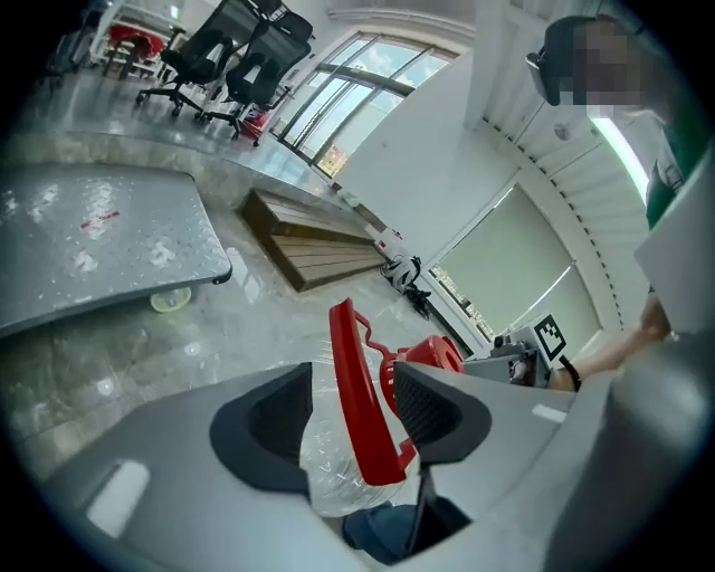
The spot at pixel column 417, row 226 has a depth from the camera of 97.4 inches.
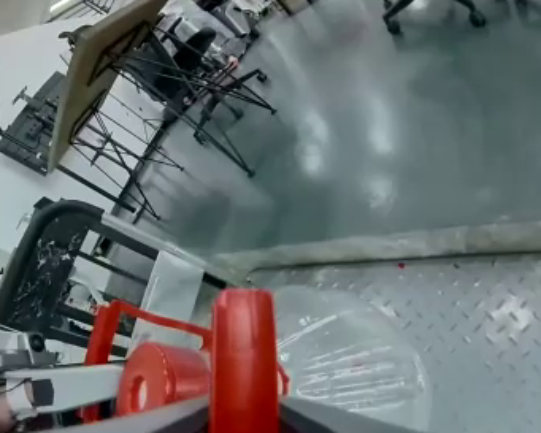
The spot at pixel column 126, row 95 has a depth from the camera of 115.3 inches.
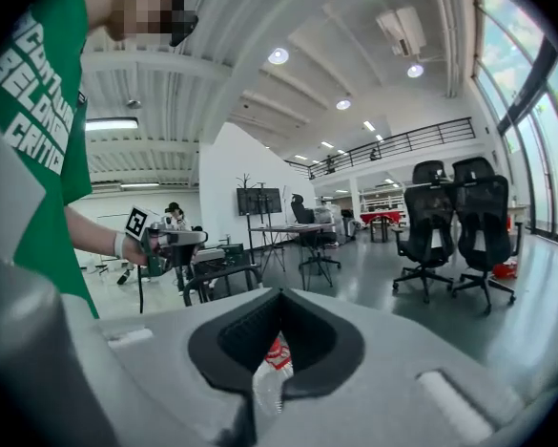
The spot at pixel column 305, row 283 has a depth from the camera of 68.2 inches.
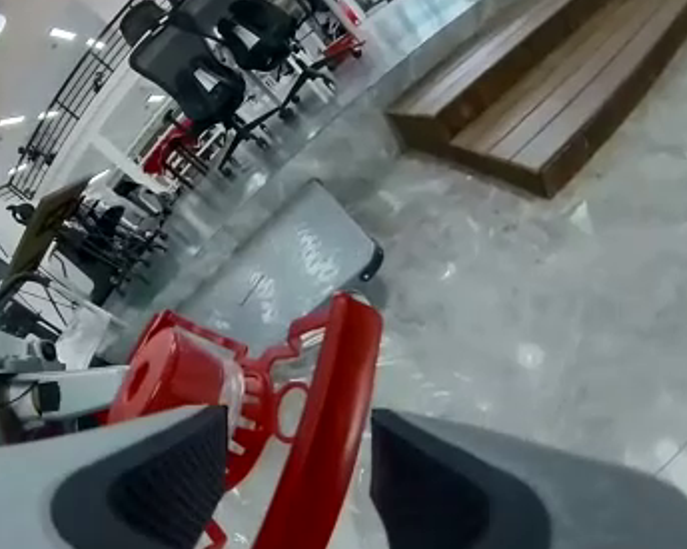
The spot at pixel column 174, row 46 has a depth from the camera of 53.7 inches.
